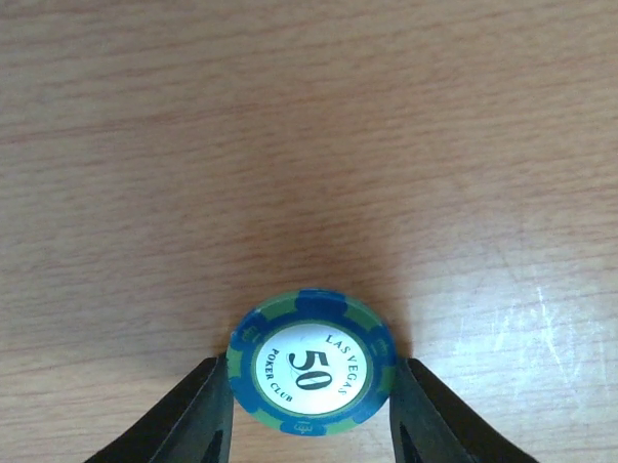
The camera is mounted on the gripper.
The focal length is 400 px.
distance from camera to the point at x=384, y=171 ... 79 millimeters.
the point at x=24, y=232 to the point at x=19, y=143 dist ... 19 millimeters.
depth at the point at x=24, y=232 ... 85 millimeters.
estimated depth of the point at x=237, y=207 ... 82 millimeters.
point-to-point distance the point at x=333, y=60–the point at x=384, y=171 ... 23 millimeters.
